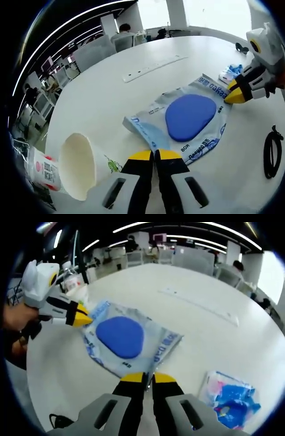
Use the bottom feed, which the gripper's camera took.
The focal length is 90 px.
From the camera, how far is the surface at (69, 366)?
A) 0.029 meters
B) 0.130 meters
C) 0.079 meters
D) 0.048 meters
B) 0.130 meters
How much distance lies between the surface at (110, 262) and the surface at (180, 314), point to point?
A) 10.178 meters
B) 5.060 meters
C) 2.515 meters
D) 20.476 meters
B) 5.060 meters
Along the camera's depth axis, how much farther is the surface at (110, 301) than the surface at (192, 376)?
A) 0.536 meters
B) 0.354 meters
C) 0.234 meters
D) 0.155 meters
D) 0.155 meters
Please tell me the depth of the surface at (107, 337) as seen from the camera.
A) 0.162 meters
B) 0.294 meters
A) 0.162 meters
